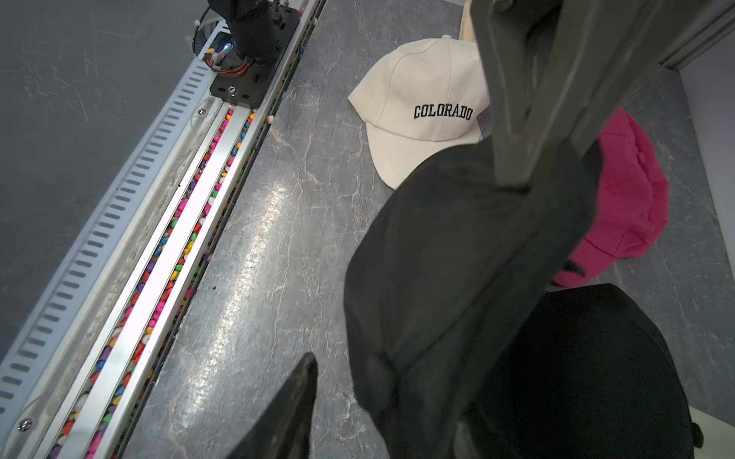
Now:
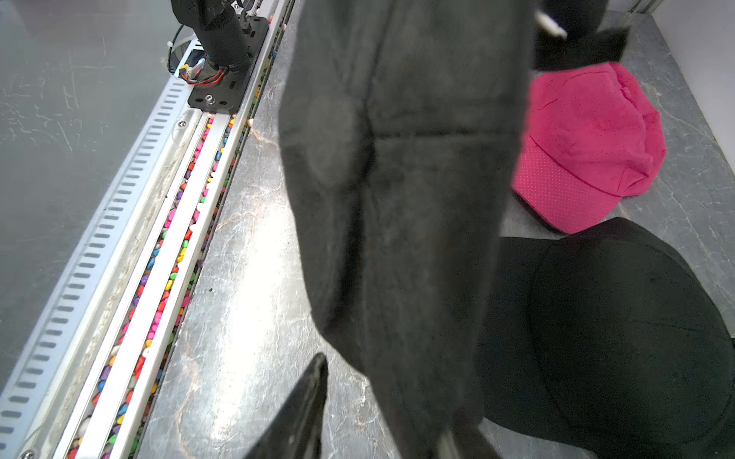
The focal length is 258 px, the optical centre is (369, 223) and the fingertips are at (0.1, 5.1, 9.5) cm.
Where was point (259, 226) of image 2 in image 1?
[267, 231]
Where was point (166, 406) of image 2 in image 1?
[161, 394]
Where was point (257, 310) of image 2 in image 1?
[257, 315]
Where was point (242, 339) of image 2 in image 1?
[240, 341]
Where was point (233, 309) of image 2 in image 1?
[234, 310]
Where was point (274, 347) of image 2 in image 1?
[269, 354]
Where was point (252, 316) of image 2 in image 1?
[251, 320]
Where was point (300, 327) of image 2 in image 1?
[296, 338]
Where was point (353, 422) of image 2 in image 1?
[335, 436]
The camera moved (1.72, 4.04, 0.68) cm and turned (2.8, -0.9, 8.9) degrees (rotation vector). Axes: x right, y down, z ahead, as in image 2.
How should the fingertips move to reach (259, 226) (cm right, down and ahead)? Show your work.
Same point in image 1: (267, 231)
Lens distortion: small
Without the rotation = (267, 231) rotated by (-2.8, 0.9, -8.9) degrees = (275, 259)
Disparity in y = 259 - 226 = 33 px
Pixels from centre = 259 - 223 = 36 px
Depth = (focal length · move down - pixels from centre · move ahead) / disparity = (258 · 4.04 - 36 · 0.68) / 33 = (1042.32 - 24.48) / 33 = 1017.84 / 33 = 30.8 cm
Right of the camera = (x - centre x) · depth / focal length = (259 - 369) · 30.8 / 258 = -13.1 cm
Down from the camera = (y - centre y) · depth / focal length = (226 - 223) · 30.8 / 258 = 0.4 cm
From the fingertips = (right, down, depth) - fingertips = (-13.1, 0.4, 30.8) - (0.1, 5.1, 9.5) = (-13.2, -4.7, 21.3) cm
Between the fingers? no
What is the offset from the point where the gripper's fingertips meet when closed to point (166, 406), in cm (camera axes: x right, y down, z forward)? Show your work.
Same point in image 1: (161, 394)
Lens distortion: small
Without the rotation = (161, 394) rotated by (-2.8, 0.9, -8.9) degrees = (190, 442)
Disparity in y = 442 - 406 = 36 px
Pixels from centre = 442 - 223 = 219 px
Depth = (focal length · move down - pixels from centre · move ahead) / disparity = (258 · 4.04 - 219 · 0.68) / 36 = (1042.32 - 148.92) / 36 = 893.4 / 36 = 24.8 cm
Right of the camera ≈ -19.6 cm
Down from the camera ≈ 16.5 cm
From the fingertips = (right, down, depth) - fingertips = (-19.6, 16.5, 24.8) - (0.1, 5.1, 9.5) = (-19.7, 11.4, 15.3) cm
Between the fingers? no
